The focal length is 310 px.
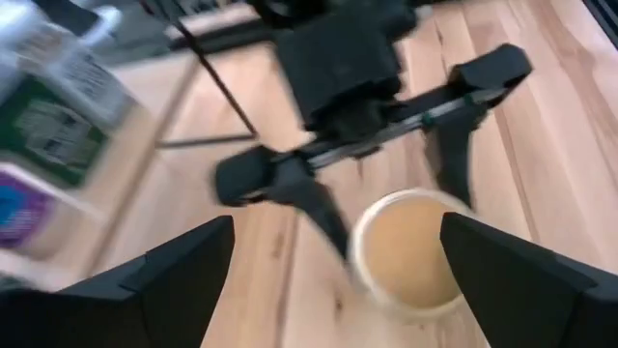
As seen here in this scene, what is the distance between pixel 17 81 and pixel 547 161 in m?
0.46

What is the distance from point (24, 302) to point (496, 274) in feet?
0.30

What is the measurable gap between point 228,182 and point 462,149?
13.2cm

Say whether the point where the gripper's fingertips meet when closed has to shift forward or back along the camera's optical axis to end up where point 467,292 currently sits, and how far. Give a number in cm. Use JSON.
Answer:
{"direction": "back", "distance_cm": 1.7}

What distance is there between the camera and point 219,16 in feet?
2.35

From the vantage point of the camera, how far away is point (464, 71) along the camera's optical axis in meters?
0.16

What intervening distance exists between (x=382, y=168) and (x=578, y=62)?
0.860 feet

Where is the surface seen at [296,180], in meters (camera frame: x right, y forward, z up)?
(-0.008, 0.176, -0.002)

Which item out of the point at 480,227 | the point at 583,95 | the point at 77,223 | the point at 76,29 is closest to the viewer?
the point at 480,227

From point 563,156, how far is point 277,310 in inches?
12.61

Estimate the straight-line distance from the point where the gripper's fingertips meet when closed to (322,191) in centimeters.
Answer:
7.5

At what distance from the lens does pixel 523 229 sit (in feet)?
0.92

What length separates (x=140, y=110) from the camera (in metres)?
0.30

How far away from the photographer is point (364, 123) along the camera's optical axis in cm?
17.2

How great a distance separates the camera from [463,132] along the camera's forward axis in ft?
0.55

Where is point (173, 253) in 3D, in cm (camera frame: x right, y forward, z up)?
(-3.3, 7.4, -1.8)

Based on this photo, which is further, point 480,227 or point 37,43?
point 37,43

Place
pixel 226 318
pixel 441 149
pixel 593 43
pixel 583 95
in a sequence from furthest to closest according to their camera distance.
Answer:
1. pixel 593 43
2. pixel 583 95
3. pixel 226 318
4. pixel 441 149

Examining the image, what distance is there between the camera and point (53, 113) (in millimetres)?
241

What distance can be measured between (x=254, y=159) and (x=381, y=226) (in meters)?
0.08

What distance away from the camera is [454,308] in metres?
0.13

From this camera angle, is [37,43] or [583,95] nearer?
[37,43]

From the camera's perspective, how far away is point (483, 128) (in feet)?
1.15

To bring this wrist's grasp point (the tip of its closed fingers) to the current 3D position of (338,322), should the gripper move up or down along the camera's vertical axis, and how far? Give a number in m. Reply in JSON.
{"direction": "down", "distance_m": 0.113}

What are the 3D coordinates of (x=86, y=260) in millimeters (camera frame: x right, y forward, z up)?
(-155, 213, -58)

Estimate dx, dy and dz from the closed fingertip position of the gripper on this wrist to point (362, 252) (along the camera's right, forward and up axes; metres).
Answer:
(0.014, 0.039, -0.017)

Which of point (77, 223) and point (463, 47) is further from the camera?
point (463, 47)
